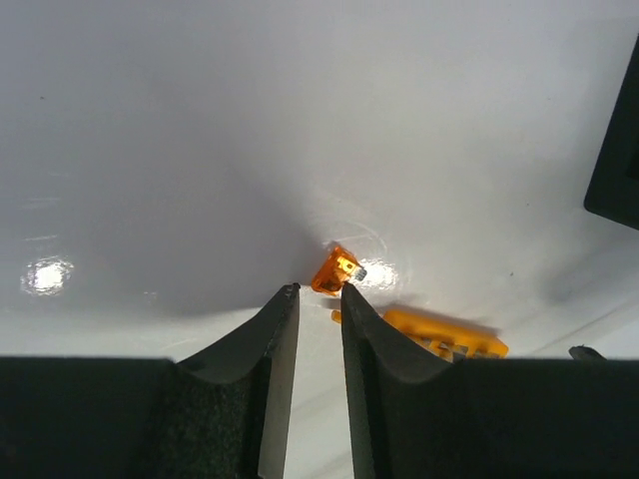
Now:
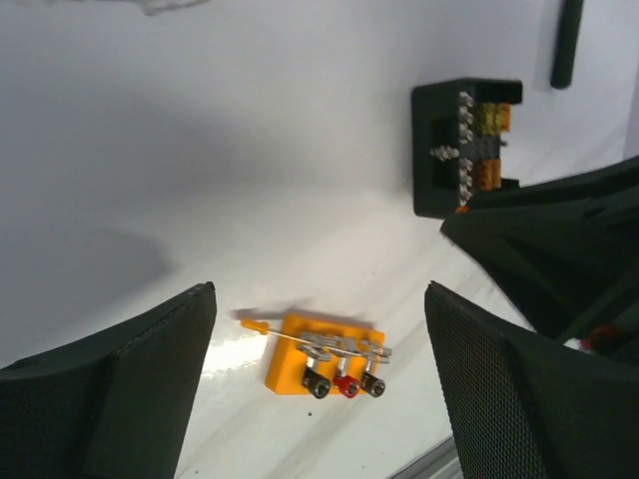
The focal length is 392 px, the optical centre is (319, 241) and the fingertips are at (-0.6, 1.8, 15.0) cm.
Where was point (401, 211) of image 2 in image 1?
[564, 206]
